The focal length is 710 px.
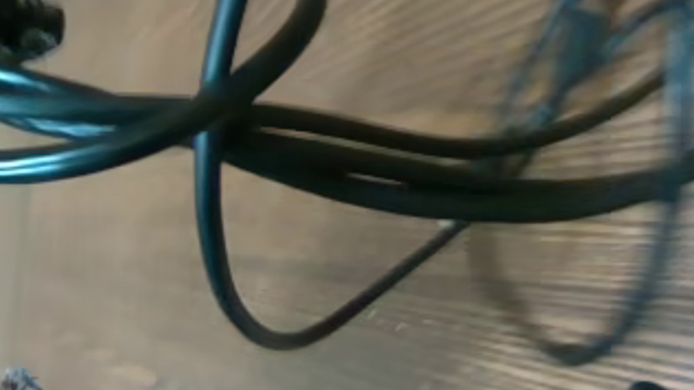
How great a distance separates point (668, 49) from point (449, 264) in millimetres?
119

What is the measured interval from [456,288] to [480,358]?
0.097 ft

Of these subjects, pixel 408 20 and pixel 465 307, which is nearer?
pixel 465 307

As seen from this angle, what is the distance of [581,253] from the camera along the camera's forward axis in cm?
25.0

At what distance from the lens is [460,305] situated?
0.293 m

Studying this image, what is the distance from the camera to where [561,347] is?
25.4 centimetres

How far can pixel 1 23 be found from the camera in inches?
5.24

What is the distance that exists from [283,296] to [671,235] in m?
0.225

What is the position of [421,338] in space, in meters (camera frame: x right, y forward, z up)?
(0.032, 0.309, -0.061)

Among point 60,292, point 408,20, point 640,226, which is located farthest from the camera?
point 60,292

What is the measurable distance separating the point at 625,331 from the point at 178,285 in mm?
347

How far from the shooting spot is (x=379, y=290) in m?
0.334

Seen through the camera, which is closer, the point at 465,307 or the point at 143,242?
the point at 465,307

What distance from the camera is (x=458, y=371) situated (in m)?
0.291

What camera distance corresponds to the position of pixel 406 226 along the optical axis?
323 mm

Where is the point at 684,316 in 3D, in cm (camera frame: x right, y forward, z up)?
(10.2, 22.0, -3.7)

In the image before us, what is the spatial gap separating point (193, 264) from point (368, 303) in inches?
7.61

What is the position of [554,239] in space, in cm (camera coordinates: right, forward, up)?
(7.5, 26.0, -1.6)

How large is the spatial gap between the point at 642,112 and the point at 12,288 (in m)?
0.871

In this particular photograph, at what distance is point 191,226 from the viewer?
0.503 metres

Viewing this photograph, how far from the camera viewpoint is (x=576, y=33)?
0.259 metres

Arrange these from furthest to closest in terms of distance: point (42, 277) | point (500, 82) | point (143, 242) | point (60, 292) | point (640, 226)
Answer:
1. point (42, 277)
2. point (60, 292)
3. point (143, 242)
4. point (500, 82)
5. point (640, 226)
